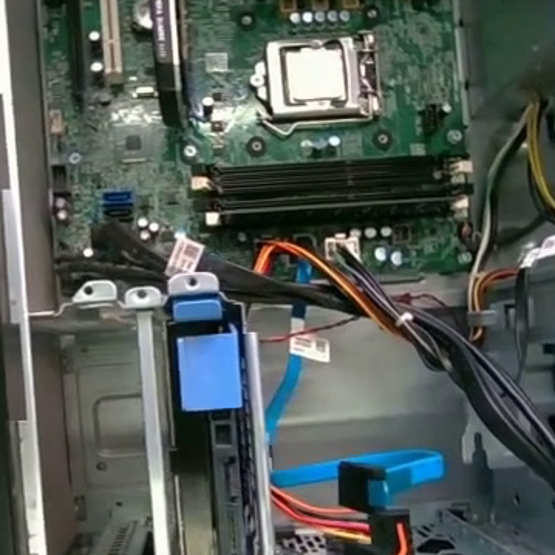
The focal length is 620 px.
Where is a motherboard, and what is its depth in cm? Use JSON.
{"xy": [232, 113], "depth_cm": 35.5}
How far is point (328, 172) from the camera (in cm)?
35.1
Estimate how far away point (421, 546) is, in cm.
32.8
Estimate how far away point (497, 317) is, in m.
0.326
